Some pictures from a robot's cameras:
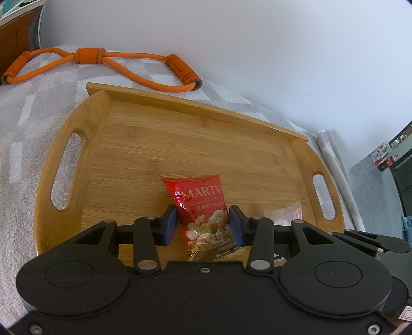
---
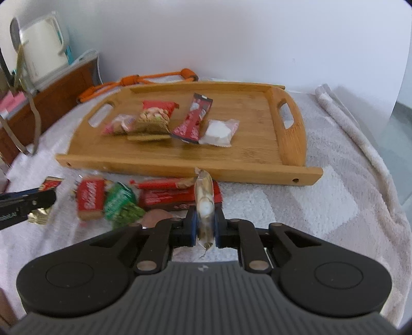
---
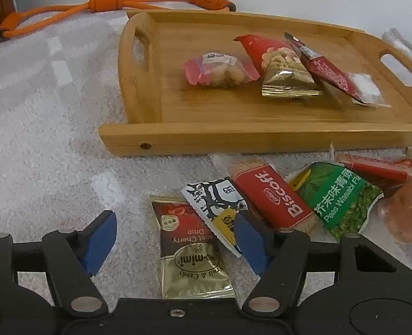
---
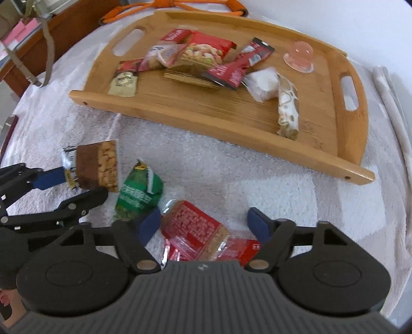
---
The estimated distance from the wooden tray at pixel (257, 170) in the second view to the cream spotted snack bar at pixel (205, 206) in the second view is 8.8 cm.
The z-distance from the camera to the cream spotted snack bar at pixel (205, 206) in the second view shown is 13.4 cm.
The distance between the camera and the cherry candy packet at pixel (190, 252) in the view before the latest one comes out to 16.9 cm.
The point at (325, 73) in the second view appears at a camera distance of 39.0 cm.
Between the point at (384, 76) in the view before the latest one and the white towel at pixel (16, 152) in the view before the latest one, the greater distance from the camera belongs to the point at (384, 76) in the view before the latest one.
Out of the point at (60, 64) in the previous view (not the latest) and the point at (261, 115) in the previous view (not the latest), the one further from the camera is the point at (60, 64) in the previous view (not the latest).
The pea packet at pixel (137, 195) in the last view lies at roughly 15.1 cm from the camera.
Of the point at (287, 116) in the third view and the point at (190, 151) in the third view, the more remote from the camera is the point at (287, 116) in the third view.
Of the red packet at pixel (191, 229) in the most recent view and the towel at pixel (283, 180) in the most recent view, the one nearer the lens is the red packet.
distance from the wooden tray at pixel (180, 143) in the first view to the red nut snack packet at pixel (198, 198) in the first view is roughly 9.6 cm
